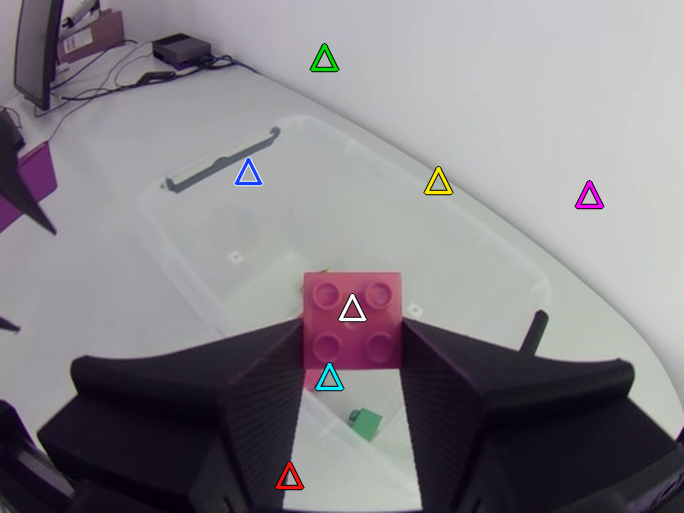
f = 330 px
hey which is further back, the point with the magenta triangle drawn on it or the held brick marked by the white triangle the point with the magenta triangle drawn on it
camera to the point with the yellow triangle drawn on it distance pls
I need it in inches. about 21.8 in
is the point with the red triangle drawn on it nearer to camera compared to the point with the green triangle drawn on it yes
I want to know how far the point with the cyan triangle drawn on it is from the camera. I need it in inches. about 12.9 in
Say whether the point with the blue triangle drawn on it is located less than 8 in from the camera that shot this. no
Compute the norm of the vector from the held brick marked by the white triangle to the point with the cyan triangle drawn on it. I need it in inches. about 10.1 in
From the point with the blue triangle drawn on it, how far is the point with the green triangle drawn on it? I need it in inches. about 17.9 in
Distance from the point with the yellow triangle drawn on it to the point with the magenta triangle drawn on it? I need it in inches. about 10.6 in
